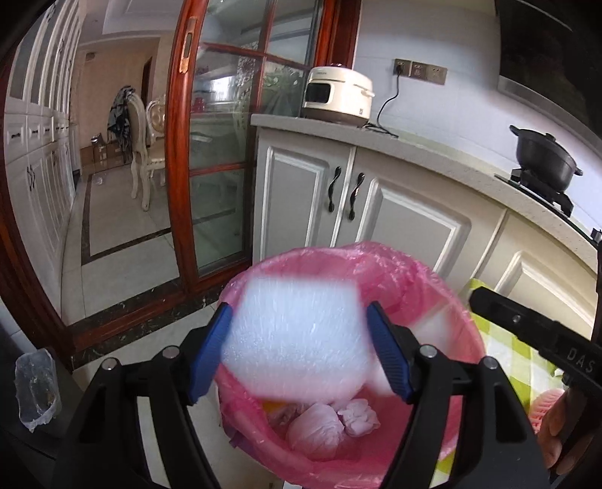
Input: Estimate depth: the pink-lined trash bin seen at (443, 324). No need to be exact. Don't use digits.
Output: Twenty centimetres
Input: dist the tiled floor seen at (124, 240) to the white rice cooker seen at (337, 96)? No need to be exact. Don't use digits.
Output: One hundred fifty-eight centimetres
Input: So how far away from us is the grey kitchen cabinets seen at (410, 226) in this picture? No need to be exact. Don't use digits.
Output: Forty-nine centimetres
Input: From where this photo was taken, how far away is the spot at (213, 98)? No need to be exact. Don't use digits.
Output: Sixty-eight centimetres
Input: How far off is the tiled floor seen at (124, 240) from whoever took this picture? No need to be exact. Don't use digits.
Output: One hundred thirty centimetres
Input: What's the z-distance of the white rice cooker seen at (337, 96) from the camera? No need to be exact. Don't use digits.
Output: Sixty-eight centimetres
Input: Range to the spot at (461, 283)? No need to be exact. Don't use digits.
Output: Forty-four centimetres
